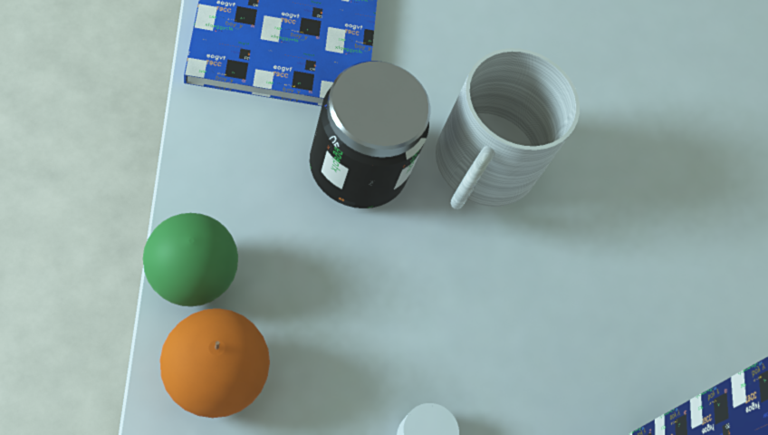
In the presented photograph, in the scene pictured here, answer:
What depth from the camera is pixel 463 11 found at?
0.881 meters

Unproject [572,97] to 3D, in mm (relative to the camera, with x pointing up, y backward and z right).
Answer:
(92, -747, 144)

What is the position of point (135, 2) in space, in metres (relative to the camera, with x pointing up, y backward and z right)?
(0.373, -1.697, -0.431)

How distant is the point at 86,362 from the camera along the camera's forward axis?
1.419 metres

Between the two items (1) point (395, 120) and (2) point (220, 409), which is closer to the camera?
(2) point (220, 409)

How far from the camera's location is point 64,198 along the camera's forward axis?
1.519m

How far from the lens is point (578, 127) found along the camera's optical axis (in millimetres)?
851

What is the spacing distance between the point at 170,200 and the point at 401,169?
0.589 ft

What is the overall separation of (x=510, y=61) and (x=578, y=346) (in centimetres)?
22.8

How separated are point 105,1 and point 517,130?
1.081 meters

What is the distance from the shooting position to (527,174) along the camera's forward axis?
755 millimetres

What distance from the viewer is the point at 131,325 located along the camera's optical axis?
1.454m

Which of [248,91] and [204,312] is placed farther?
[248,91]

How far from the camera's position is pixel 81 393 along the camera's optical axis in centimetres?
139.9

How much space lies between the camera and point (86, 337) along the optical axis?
1434 mm

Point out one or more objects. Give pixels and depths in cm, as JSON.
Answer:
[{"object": "ball", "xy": [190, 259], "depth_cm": 66.4}]

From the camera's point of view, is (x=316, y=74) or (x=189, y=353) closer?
(x=189, y=353)

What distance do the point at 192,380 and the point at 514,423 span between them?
244 millimetres
